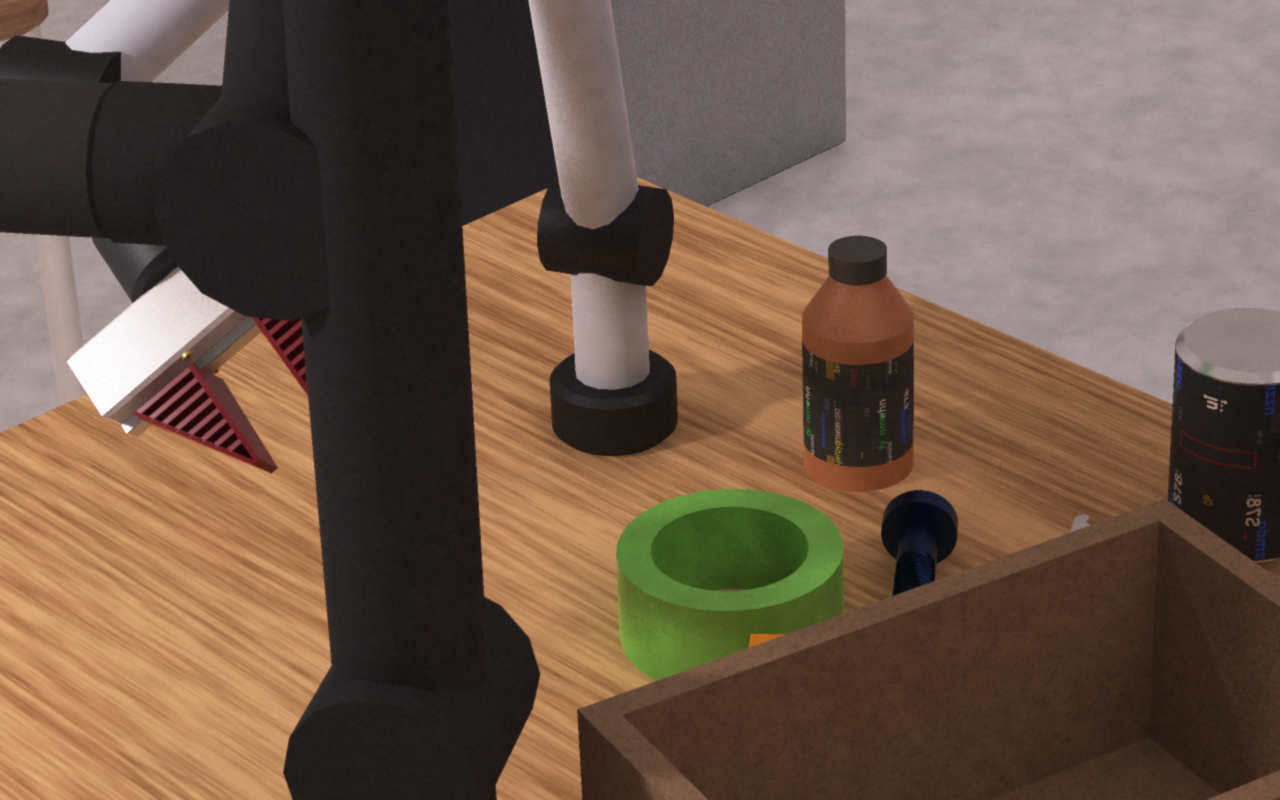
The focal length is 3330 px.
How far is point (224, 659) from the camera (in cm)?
161.7
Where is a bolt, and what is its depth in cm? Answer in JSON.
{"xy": [918, 536], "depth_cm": 163.7}
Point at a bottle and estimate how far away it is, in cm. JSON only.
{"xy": [858, 373], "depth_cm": 169.5}
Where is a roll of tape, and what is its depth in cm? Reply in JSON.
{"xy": [722, 559], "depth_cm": 164.6}
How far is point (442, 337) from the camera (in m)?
1.23
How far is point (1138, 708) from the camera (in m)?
1.52
